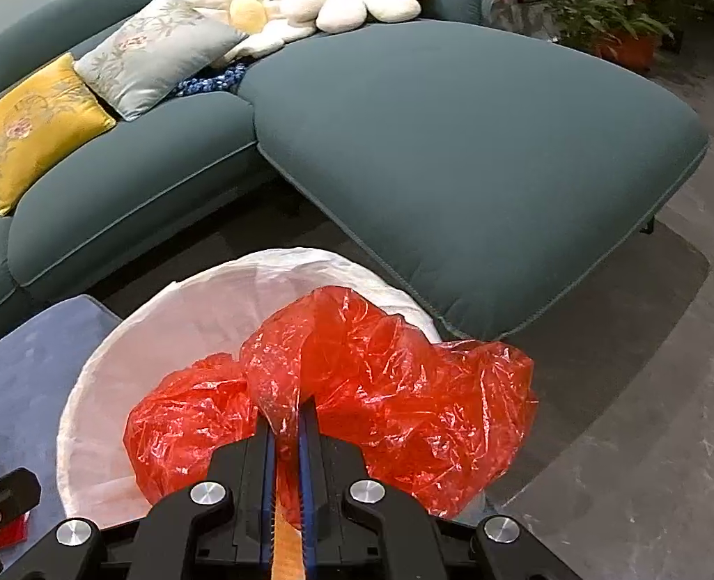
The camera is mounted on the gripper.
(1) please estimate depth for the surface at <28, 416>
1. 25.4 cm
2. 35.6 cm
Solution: 2.
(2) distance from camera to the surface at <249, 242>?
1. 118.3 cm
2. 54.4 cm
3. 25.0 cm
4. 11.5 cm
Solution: 1.
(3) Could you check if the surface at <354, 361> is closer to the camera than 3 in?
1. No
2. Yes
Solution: 1.
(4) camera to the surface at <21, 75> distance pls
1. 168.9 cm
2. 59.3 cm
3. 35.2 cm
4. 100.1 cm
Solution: 4.
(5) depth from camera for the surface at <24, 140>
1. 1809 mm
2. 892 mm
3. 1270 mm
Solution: 2.
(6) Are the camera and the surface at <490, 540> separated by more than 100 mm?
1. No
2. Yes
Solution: 1.
